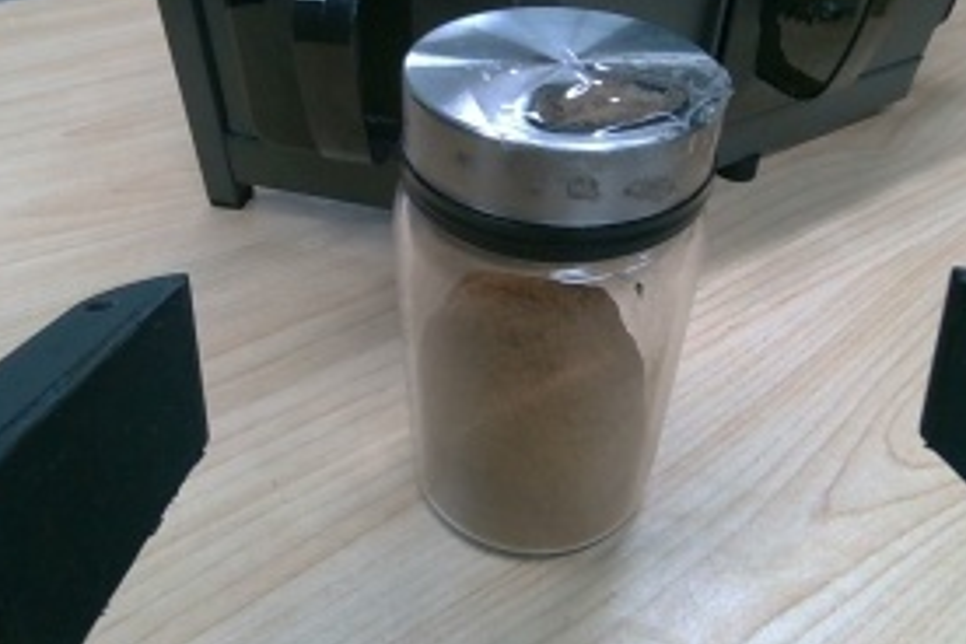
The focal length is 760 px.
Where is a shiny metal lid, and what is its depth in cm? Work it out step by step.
Location: (565, 103)
Endpoints: (406, 97), (715, 136)
Apparent span = √((715 - 406)² + (136 - 97)²) = 311 px
Actual span ≈ 4.9 cm
Depth = focal length · actual span / apparent span = 760 · 4.9 / 311 = 12.0 cm
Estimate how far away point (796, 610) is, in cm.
16.0
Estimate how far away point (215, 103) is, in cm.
24.4
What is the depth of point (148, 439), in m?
0.080
